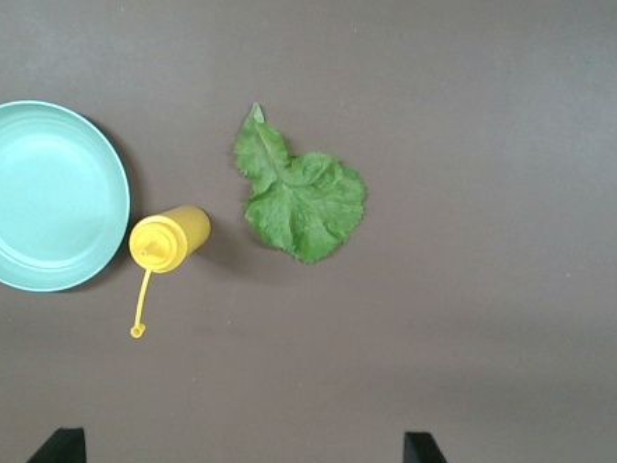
When the wrist drifts left in the image from above the yellow squeeze bottle at (168, 237), is it going away from or toward the green lettuce leaf? away from
If a wiper moved leftward across the whole photo, which would it pass later, the green lettuce leaf or the yellow squeeze bottle at (168, 237)? the yellow squeeze bottle
